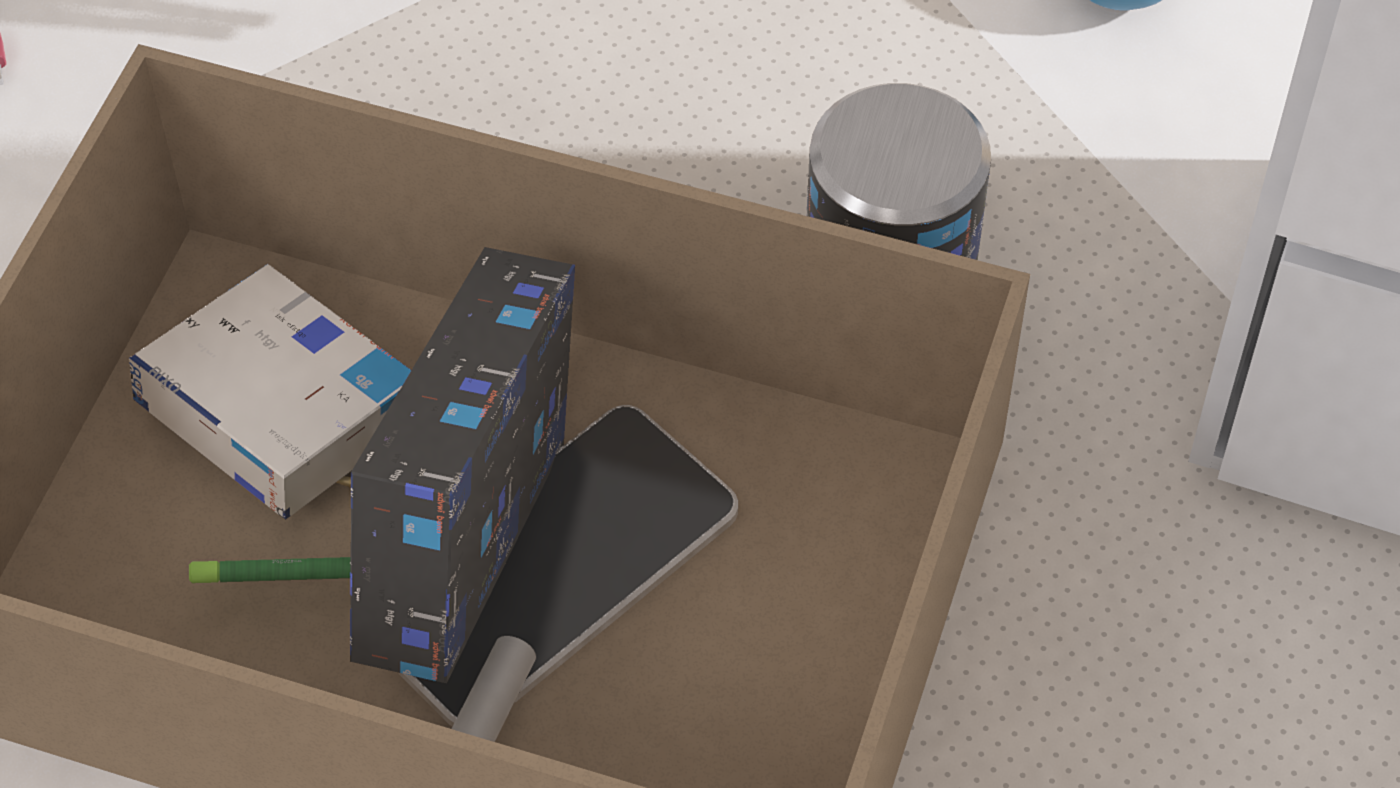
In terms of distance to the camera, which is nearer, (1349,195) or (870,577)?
(1349,195)

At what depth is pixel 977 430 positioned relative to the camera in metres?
1.021

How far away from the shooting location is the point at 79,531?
1.134 meters

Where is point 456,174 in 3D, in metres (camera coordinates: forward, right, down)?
(1.122, -0.100, -0.090)

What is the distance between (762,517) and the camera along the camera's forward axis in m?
1.137

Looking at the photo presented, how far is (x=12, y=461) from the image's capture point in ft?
3.622

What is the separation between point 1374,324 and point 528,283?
329mm

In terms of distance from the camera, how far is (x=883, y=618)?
1.110 meters

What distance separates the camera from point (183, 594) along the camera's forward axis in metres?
1.117

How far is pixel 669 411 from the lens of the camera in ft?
3.828

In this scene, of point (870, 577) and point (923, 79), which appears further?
point (923, 79)

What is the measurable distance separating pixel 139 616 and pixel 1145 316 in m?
0.450

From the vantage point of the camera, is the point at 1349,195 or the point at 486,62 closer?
the point at 1349,195

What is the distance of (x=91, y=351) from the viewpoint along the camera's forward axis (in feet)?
3.779

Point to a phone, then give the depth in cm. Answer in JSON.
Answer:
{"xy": [592, 547], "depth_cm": 112.0}

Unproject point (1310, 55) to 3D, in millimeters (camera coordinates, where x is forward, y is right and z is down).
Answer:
(937, 210, -116)

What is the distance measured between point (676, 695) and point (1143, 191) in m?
0.332

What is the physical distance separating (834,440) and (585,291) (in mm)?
123
